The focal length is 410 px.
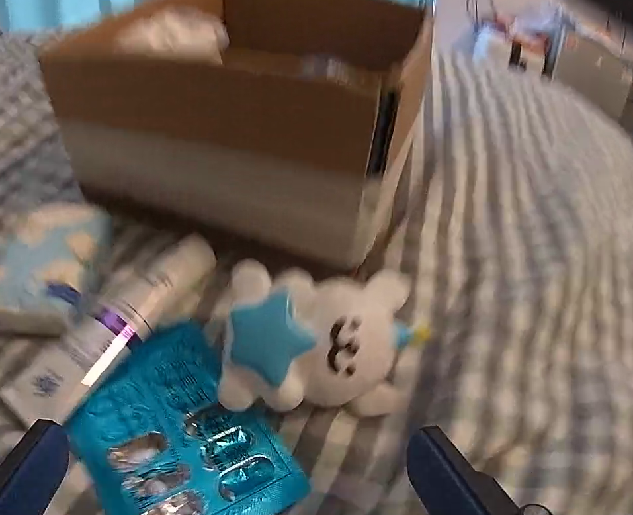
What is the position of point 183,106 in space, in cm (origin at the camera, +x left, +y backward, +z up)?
(5.3, -15.8, 6.5)

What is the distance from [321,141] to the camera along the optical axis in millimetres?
149

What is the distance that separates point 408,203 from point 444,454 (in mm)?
174

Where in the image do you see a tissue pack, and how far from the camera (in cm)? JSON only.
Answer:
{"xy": [48, 280], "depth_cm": 15.1}

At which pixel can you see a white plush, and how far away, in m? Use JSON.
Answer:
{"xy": [326, 347], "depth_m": 0.130}

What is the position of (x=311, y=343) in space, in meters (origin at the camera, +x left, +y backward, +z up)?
(0.001, -0.129, -0.027)

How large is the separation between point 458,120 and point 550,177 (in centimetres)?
9.6

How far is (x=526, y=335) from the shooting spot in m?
0.162

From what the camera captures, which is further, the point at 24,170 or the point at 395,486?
the point at 24,170

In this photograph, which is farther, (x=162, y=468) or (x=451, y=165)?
(x=451, y=165)

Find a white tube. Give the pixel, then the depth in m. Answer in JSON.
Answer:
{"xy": [134, 320], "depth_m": 0.155}

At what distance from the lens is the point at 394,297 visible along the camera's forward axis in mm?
153

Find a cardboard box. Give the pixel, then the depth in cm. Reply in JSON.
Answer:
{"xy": [233, 102], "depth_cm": 15.0}

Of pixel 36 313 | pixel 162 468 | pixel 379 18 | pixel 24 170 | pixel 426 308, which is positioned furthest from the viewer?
pixel 379 18

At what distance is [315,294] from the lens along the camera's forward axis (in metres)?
0.139

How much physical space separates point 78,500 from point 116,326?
2.85 inches

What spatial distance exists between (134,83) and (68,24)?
3.473ft

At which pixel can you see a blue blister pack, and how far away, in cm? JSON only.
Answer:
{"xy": [187, 459], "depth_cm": 12.5}

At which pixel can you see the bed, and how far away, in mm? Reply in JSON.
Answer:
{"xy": [538, 327], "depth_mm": 166}

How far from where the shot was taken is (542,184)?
270mm

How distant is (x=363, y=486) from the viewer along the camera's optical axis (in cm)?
12.9

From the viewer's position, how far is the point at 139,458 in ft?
0.394

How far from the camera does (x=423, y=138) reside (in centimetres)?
31.3
